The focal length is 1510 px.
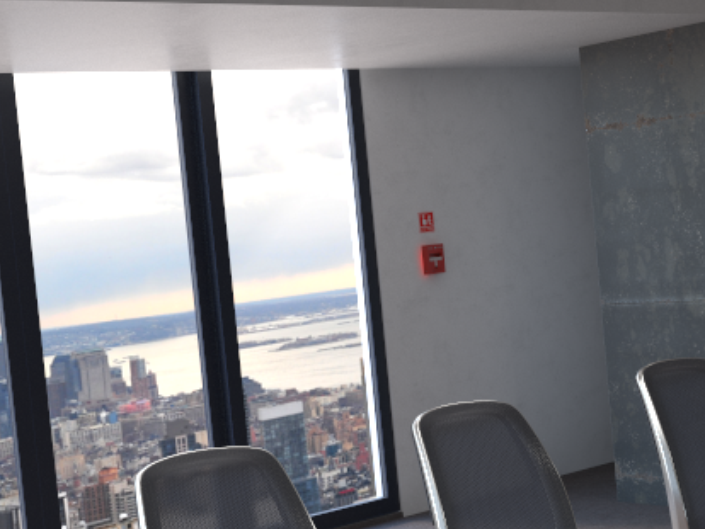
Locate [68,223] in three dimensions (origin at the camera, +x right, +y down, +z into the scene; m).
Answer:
(-1.39, -0.20, 7.34)

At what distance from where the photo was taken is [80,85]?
24.4 ft

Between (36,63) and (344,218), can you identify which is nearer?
(36,63)

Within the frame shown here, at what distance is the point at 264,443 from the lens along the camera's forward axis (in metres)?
8.02

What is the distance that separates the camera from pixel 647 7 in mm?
7277

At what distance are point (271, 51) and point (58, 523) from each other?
249 cm

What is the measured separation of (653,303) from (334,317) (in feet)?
5.64

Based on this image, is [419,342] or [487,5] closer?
[487,5]

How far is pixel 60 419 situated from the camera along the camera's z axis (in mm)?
7257

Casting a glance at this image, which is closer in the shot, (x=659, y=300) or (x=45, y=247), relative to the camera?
(x=45, y=247)

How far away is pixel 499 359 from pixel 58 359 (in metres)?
3.04

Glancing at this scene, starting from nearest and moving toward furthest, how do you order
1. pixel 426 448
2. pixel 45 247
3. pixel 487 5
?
pixel 426 448, pixel 487 5, pixel 45 247

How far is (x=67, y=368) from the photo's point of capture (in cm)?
730

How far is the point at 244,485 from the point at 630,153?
16.8 ft

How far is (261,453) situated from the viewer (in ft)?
12.2

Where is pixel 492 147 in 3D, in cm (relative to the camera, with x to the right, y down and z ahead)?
(84, -71, 927)

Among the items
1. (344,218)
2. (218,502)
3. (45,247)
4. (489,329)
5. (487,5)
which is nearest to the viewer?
(218,502)

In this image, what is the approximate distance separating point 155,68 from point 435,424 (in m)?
3.81

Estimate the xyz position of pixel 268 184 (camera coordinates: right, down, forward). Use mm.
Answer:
(-455, -429, 8124)

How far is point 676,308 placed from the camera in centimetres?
816

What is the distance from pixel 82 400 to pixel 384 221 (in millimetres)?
2180

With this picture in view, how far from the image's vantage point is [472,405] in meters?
4.17

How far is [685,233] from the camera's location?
26.5 ft
